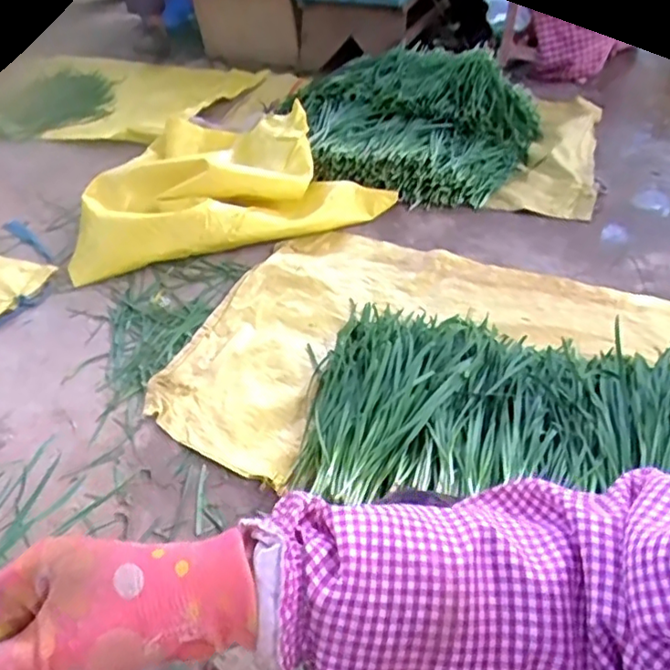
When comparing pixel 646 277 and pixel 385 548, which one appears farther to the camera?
pixel 646 277

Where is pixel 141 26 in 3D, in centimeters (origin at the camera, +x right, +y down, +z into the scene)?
(-62.2, -99.2, 195.5)

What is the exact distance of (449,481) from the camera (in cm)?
71.2

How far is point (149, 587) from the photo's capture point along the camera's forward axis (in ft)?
0.843

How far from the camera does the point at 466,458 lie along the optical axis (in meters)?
0.737

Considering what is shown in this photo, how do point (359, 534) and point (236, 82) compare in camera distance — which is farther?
point (236, 82)

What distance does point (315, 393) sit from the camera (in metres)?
0.924

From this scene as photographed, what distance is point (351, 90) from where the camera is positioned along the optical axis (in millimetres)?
1409

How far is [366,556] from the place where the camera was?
286mm

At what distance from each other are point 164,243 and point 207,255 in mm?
99

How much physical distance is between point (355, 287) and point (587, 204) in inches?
21.64

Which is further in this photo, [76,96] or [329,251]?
[76,96]

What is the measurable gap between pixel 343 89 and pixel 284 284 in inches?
22.67

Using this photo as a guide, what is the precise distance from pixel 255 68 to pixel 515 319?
123.2cm

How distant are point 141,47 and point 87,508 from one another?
1668mm

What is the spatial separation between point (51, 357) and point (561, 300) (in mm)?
896

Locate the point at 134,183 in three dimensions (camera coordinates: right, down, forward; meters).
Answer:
(-0.408, -0.308, 1.236)

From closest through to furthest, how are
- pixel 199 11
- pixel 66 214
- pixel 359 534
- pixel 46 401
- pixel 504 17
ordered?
pixel 359 534, pixel 46 401, pixel 66 214, pixel 504 17, pixel 199 11

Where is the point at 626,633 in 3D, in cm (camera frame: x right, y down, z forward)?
(13.4, 13.7, 27.9)

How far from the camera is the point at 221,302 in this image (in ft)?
3.608

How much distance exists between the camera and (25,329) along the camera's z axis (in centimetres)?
110.6

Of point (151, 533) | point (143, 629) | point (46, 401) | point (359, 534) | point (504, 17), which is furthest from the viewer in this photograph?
point (504, 17)

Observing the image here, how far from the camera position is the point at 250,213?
1.195 meters
